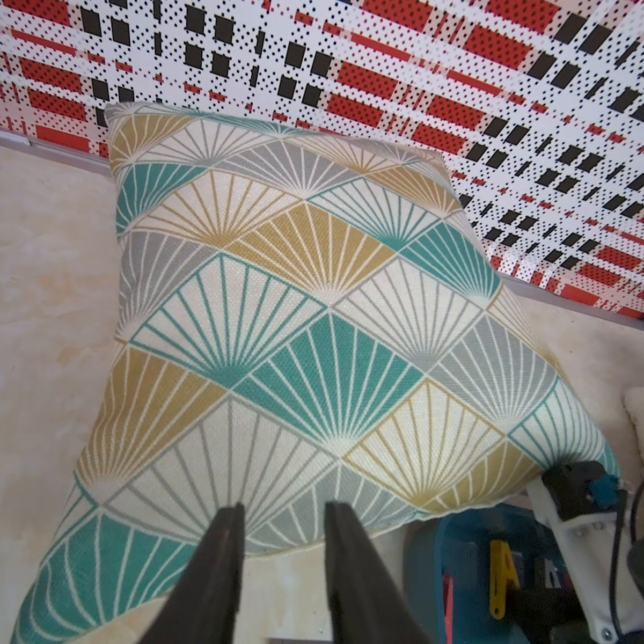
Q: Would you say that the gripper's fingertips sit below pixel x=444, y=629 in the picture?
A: No
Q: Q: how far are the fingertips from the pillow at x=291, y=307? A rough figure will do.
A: Approx. 13 centimeters
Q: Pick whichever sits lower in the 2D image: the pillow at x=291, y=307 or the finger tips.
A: The finger tips
